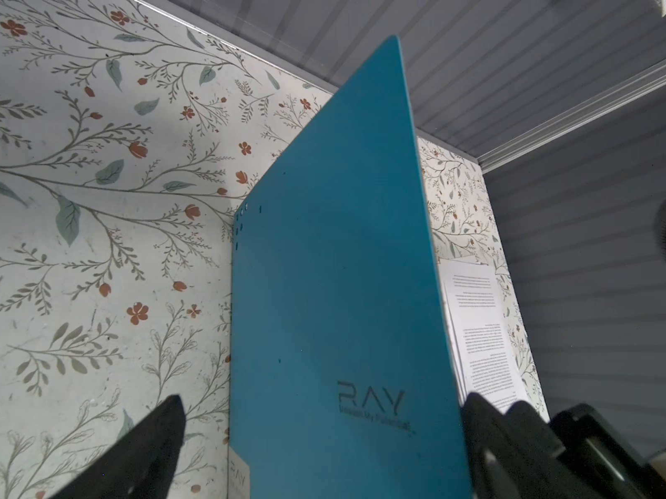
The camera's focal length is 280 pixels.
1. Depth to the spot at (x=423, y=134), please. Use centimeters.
65.9
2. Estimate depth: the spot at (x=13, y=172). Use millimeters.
210
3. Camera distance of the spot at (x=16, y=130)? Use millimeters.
217
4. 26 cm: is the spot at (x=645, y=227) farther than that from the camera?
Yep
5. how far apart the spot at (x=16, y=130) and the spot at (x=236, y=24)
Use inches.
12.1
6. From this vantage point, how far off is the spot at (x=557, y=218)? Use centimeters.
74.2
